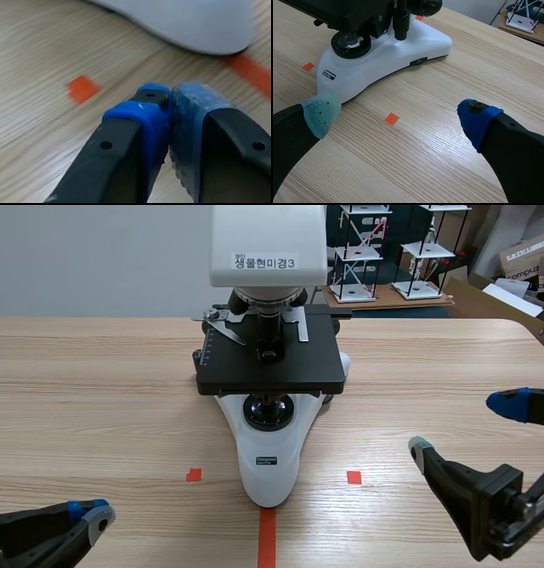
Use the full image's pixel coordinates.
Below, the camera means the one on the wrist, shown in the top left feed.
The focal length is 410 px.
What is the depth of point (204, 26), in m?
0.265
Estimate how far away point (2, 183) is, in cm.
23.4
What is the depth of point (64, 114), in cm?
26.3
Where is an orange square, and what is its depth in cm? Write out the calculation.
Position in the image: (81, 88)
Edges: (68, 97), (93, 81)
Size in pixels = √((93 - 68)² + (97 - 81)²) = 30 px
Actual size ≈ 2.0 cm
Depth = focal length × actual size / size in pixels = 410 × 2.0 / 30 = 27.3 cm
